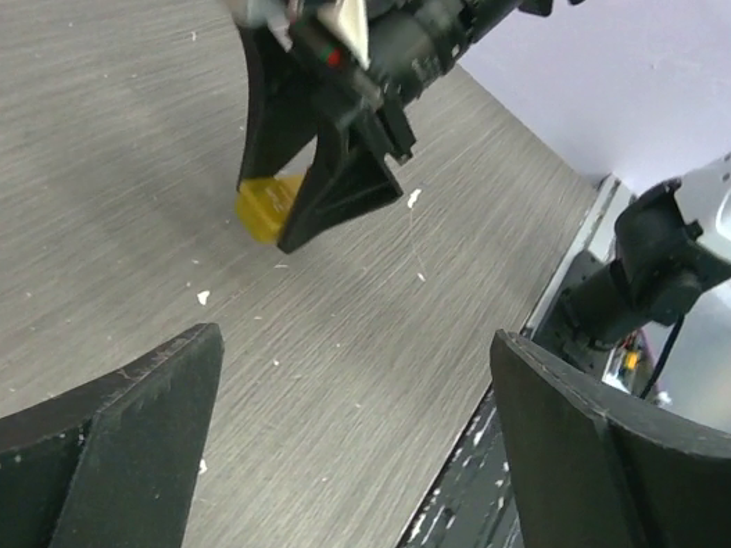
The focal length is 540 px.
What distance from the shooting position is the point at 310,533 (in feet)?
0.983

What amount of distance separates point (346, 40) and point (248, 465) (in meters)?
0.227

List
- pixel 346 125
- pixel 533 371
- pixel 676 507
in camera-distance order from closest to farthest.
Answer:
pixel 676 507
pixel 533 371
pixel 346 125

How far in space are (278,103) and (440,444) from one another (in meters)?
0.244

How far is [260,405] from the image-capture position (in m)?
0.327

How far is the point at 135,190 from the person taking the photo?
0.369m

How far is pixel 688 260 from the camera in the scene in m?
0.402

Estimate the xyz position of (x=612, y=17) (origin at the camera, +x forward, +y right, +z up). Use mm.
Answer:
(646, 294, 306)

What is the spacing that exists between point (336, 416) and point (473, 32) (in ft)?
0.779

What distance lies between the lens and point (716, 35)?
60.7 cm

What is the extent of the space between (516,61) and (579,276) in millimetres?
335

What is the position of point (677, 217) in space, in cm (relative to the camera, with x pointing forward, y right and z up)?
(40.6, 23.4, 4.3)

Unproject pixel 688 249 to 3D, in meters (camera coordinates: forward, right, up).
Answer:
(0.395, 0.236, 0.018)

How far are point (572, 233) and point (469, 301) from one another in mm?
216

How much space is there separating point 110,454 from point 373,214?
0.397m

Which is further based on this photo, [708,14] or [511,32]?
[511,32]

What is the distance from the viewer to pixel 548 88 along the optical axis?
0.723 m

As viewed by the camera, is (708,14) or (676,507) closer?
(676,507)

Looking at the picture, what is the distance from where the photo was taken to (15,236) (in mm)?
313

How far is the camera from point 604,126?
716mm

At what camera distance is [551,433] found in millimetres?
104

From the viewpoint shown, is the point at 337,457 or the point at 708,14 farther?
the point at 708,14

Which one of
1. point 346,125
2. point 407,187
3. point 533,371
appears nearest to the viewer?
point 533,371
